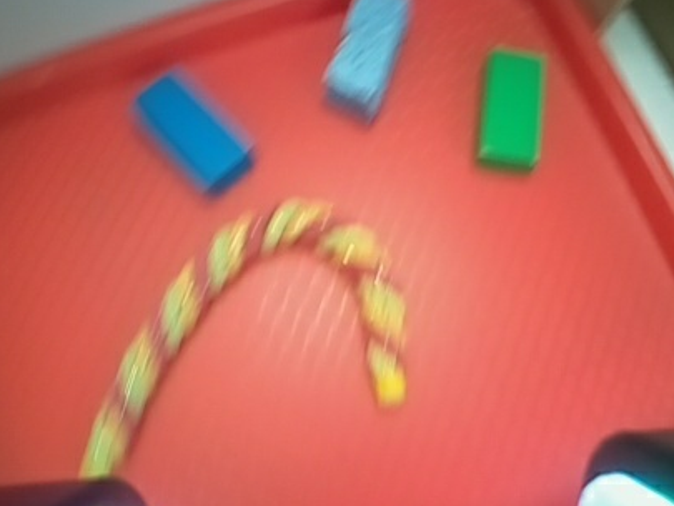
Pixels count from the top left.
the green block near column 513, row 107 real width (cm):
3.1
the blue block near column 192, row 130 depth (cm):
25.8
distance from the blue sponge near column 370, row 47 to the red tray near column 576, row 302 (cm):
16.0
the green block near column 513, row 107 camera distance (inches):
10.6
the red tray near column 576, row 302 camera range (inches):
10.5
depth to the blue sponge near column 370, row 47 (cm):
26.5
